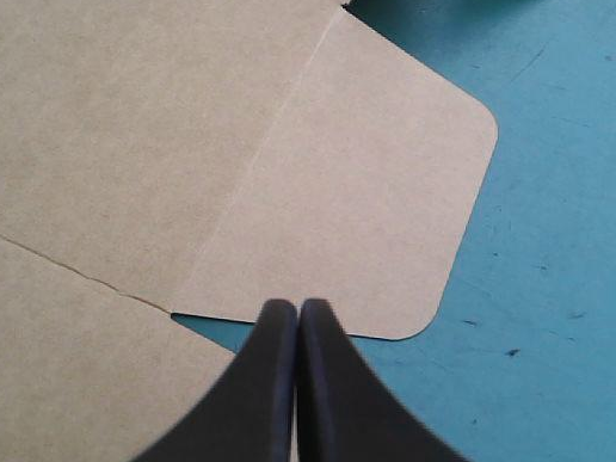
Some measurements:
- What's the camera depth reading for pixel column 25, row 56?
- 29.4 cm
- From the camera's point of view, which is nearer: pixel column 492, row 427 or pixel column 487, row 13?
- pixel column 492, row 427
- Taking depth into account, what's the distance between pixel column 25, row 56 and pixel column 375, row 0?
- 19.4 cm
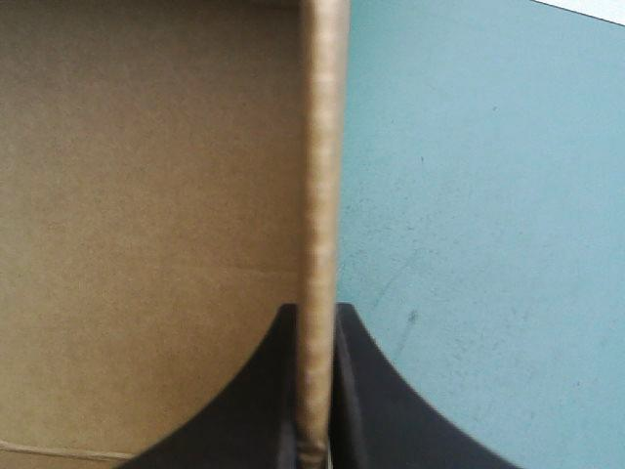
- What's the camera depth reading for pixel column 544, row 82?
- 47.2 cm
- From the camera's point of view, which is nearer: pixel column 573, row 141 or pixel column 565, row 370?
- pixel column 565, row 370
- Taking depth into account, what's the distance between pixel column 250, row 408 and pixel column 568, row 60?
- 51.6 cm
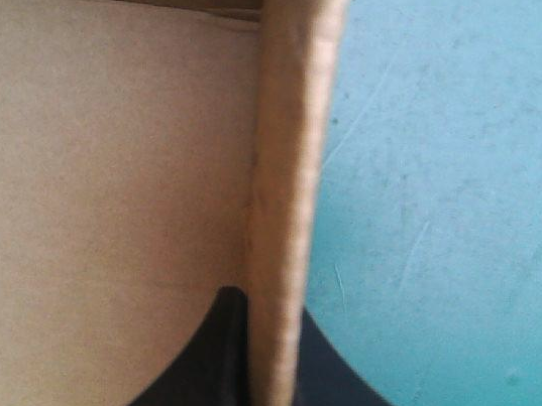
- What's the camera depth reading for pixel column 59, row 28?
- 15.8 cm
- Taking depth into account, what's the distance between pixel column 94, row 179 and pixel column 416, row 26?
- 11.9 cm
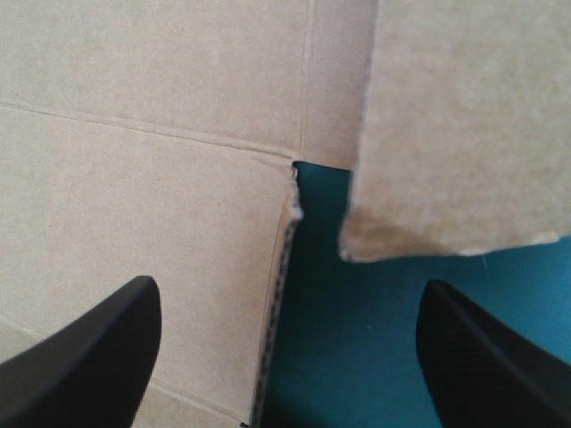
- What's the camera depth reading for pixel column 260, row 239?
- 17.1 cm
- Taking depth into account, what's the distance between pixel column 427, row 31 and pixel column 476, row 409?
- 10.1 cm
